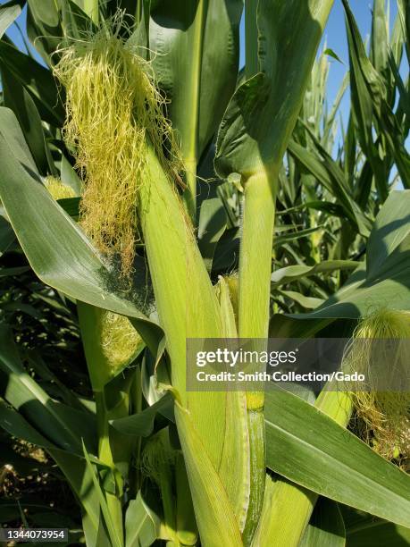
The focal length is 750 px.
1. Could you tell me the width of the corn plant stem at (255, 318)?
1.8 centimeters
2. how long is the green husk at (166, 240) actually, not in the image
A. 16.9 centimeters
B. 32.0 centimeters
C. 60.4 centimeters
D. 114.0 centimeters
B
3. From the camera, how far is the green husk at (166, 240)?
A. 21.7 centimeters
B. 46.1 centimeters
B
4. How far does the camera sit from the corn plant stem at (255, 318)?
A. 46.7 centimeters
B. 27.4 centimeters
A
